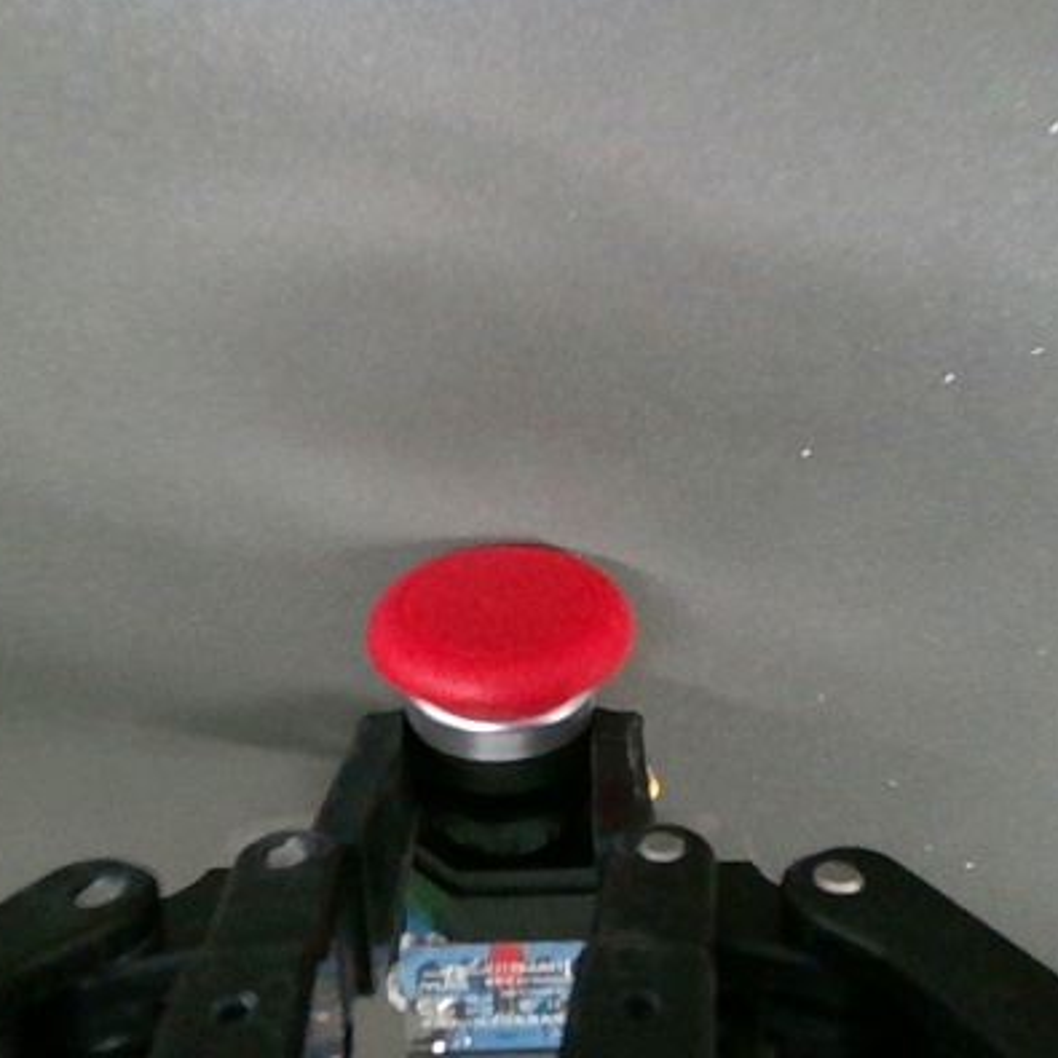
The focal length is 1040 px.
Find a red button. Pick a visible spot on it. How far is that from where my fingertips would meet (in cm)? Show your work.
Where the fingertips would meet: pixel (503, 819), depth ~ 16.4 cm
Red button: pixel (504, 630), depth ~ 14.9 cm
Ahead = object depth - fingertip depth = 14.9 - 16.4 = -1.5 cm
Right of the fingertips ~ 0.1 cm
Down from the fingertips ~ -3.3 cm
Distance = sqrt(ahead**2 + right**2 + down**2) = sqrt((-1.5)**2 + 0.1**2 + (-3.3)**2) = 3.6 cm
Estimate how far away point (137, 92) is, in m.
0.145
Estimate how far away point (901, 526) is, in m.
0.172
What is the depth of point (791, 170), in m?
0.153
